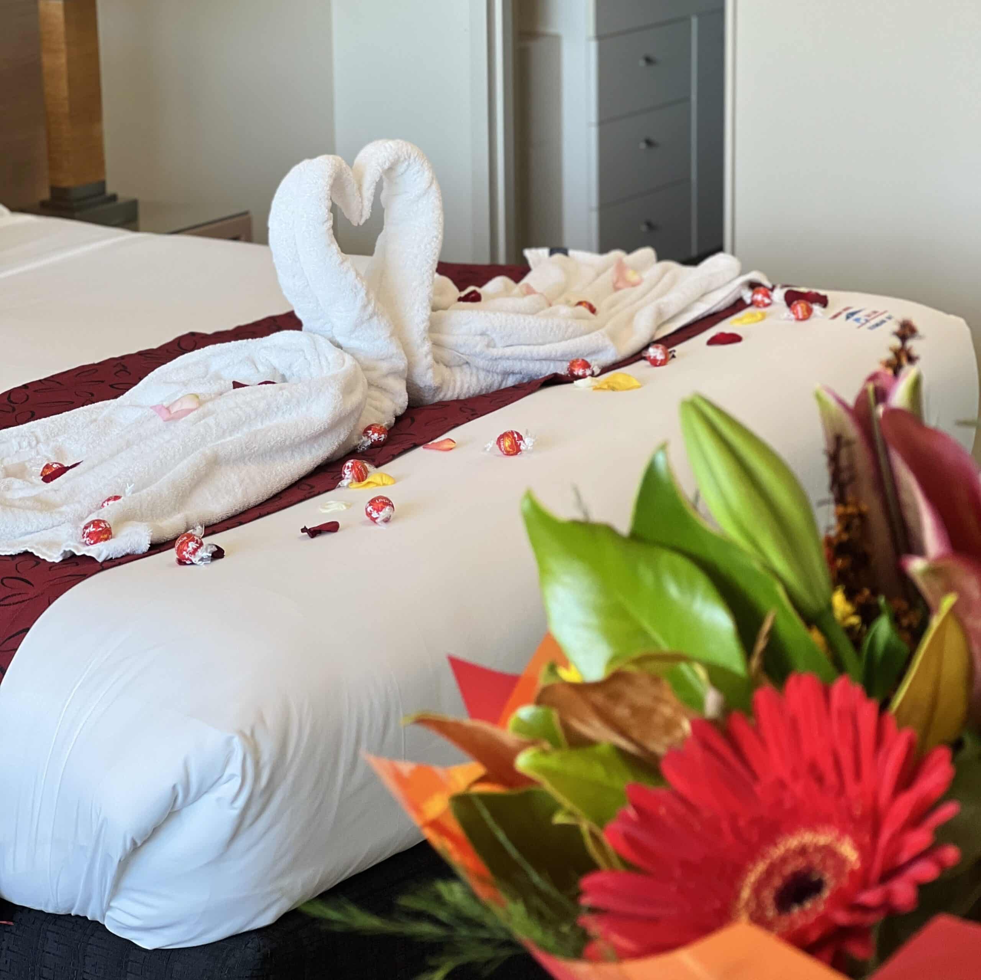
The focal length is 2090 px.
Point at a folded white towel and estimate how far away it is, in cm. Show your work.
Position in the image: (500, 309)
Opposite edges: (273, 238), (724, 305)
Span in pixels = sqrt((724 - 273)^2 + (305 - 238)^2) = 456 px
Actual span: about 69.6 cm
Distance from the camera = focal length * actual span / span in pixels = 2090 * 69.6 / 456 = 319.0 cm
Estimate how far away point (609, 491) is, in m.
2.76
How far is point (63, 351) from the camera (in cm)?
338.8
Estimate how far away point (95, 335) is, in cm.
349.2
